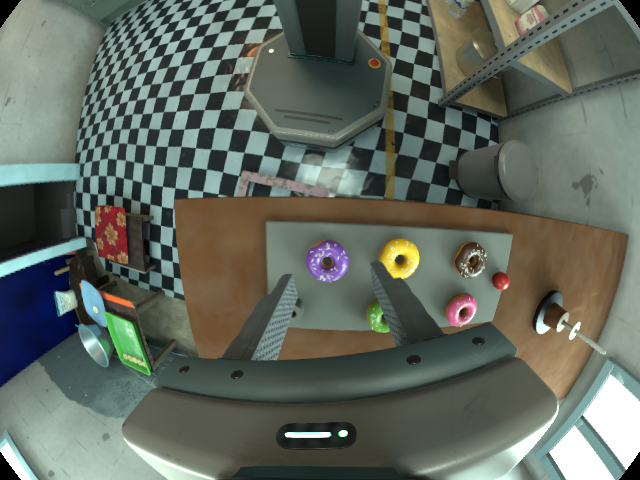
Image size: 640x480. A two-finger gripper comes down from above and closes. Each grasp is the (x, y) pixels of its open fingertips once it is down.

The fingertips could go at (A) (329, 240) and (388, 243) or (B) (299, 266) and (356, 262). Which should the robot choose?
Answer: B

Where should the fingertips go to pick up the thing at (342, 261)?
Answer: [[297, 256], [357, 259]]

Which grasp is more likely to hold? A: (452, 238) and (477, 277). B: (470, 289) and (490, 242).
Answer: A

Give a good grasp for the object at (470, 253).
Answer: [[454, 281], [477, 234]]

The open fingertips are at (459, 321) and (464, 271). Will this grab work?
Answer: No

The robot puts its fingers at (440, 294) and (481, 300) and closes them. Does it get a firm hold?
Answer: Yes

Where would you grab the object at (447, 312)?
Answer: [[441, 324], [474, 288]]

